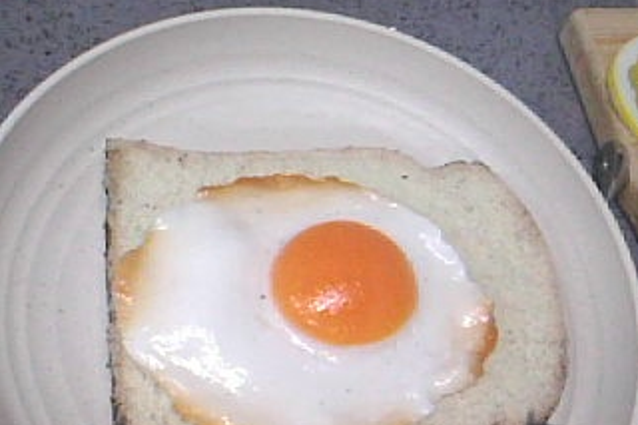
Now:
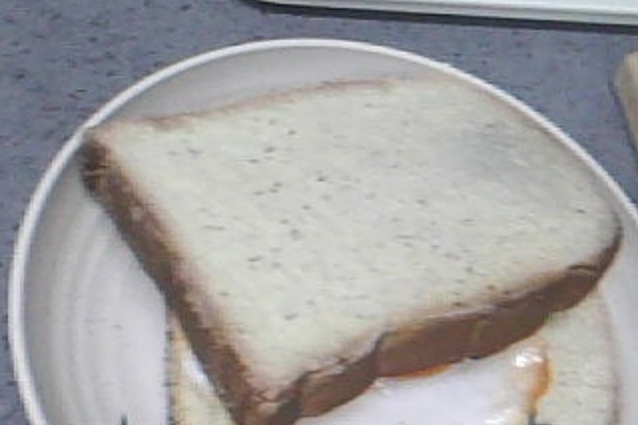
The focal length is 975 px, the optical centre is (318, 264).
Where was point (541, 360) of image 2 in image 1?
[488, 319]
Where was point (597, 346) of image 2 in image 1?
[544, 302]
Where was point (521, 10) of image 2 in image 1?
out of view
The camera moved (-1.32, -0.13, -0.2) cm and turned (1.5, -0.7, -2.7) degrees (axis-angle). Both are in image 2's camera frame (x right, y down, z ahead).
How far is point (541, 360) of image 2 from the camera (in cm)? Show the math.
In image 1: (488, 319)
Lens distortion: small
Corrected for the turn = (488, 319) rotated by (-1.5, 0.7, 2.7) degrees = (497, 353)
Disparity in x = 497 - 541 = -44 px
Pixels from centre = 497 - 318 = 179 px
Depth = (focal length · move right - pixels from centre · move ahead) / disparity = (975 · (-1.32) - 179 · (-0.2)) / (-44) = (-1287 - (-35.8)) / (-44) = -1251.2 / (-44) = 28.4 cm
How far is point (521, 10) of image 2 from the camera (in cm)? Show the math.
In image 1: out of view, so can't triangulate
Estimated depth ≈ 38.7 cm
